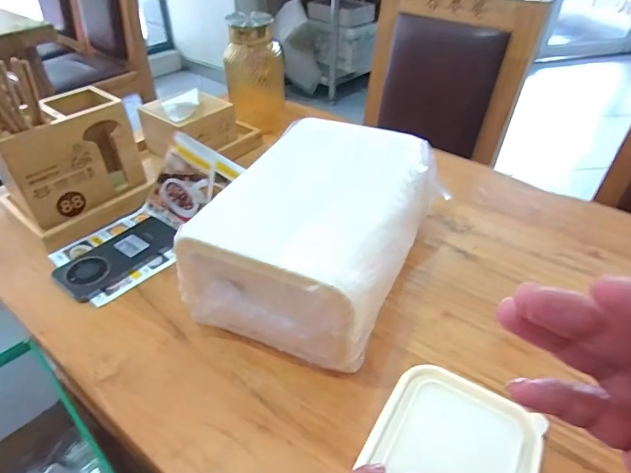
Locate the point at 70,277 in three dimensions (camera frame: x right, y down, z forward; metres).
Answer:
(-0.309, 0.052, 0.526)

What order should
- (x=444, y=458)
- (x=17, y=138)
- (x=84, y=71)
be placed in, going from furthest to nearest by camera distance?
(x=84, y=71)
(x=17, y=138)
(x=444, y=458)

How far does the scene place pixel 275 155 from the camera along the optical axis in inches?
20.80

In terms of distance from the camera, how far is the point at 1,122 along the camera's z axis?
493 mm

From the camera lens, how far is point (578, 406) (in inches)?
6.81

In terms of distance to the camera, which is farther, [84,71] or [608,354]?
[84,71]

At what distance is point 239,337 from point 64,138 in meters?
0.359

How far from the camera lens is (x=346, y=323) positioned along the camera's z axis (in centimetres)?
38.4

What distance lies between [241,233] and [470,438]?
0.931 ft

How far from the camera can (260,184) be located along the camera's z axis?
0.475m

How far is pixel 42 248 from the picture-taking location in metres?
0.580

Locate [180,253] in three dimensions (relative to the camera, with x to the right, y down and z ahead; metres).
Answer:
(-0.137, 0.018, 0.423)

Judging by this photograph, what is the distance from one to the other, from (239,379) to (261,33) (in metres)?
0.628

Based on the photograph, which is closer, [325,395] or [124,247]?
[325,395]

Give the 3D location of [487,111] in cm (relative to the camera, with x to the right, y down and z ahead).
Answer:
(47.3, -34.4, 115.2)

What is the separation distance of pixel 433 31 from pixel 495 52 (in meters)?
0.193

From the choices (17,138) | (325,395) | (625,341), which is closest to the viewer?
(625,341)

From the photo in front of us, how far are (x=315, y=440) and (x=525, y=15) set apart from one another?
3.457 feet

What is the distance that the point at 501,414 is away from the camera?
39.5 centimetres

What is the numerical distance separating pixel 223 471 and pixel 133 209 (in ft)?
1.404

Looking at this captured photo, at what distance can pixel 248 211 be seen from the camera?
0.433 meters

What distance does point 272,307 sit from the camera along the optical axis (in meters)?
0.414

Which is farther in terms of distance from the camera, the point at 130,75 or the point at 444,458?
the point at 130,75
